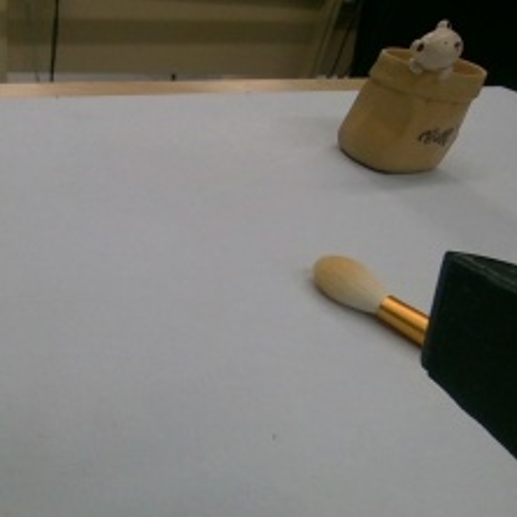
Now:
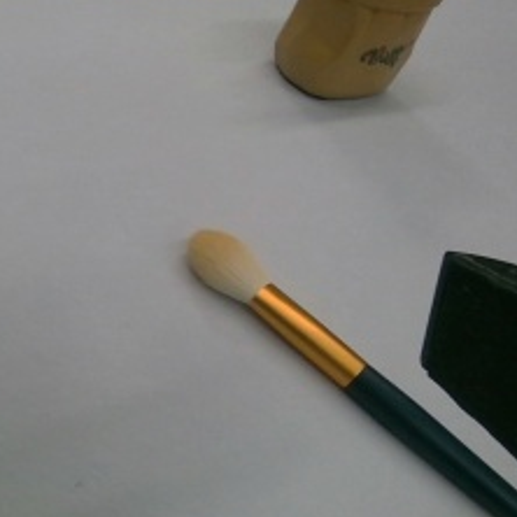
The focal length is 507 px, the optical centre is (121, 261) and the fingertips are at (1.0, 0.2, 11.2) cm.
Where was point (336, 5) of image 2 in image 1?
[394, 97]
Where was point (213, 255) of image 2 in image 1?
[340, 272]
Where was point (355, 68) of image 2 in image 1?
[413, 146]
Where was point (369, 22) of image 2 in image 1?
[423, 109]
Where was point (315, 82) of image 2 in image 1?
[380, 158]
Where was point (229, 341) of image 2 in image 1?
[364, 340]
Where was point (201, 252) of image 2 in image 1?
[329, 271]
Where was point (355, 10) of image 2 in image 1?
[411, 100]
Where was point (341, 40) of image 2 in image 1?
[400, 124]
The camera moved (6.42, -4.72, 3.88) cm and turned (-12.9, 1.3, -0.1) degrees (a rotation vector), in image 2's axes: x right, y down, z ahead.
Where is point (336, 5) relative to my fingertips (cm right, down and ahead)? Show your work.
Match in image 1: (394, 97)
Lens distortion: small
With the camera's turn undone = (394, 97) rotated by (12.9, -1.3, 0.1) degrees = (408, -38)
Disparity in x = 408 - 336 = 72 px
Pixels from centre = 408 - 121 = 287 px
Depth = (focal length · move right - pixels from centre · move ahead) / disparity = (507 · 6.42 - 287 · 3.88) / 72 = (3254.94 - 1113.56) / 72 = 2141.38 / 72 = 29.7 cm
Right of the camera = (x - centre x) · depth / focal length = (336 - 121) · 29.7 / 507 = 12.6 cm
Down from the camera = (y - centre y) · depth / focal length = (5 - 261) · 29.7 / 507 = -15.0 cm
From the fingertips = (right, down, depth) - fingertips = (12.6, -15.0, 29.7) - (1.0, 0.2, 11.2) = (11.6, -15.2, 18.5) cm
Between the fingers? no
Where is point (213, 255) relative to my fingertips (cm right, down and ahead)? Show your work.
Match in image 1: (340, 272)
Lens distortion: small
With the camera's turn undone = (340, 272) rotated by (12.9, -1.3, 0.1) degrees = (331, 157)
Disparity in x = 331 - 213 = 118 px
Pixels from centre = 331 - 121 = 210 px
Depth = (focal length · move right - pixels from centre · move ahead) / disparity = (507 · 6.42 - 210 · 3.88) / 118 = (3254.94 - 814.8) / 118 = 2440.14 / 118 = 20.7 cm
Right of the camera = (x - centre x) · depth / focal length = (213 - 121) · 20.7 / 507 = 3.8 cm
Down from the camera = (y - centre y) · depth / focal length = (255 - 261) · 20.7 / 507 = -0.2 cm
From the fingertips = (right, down, depth) - fingertips = (3.8, -0.2, 20.7) - (1.0, 0.2, 11.2) = (2.8, -0.4, 9.5) cm
Between the fingers? no
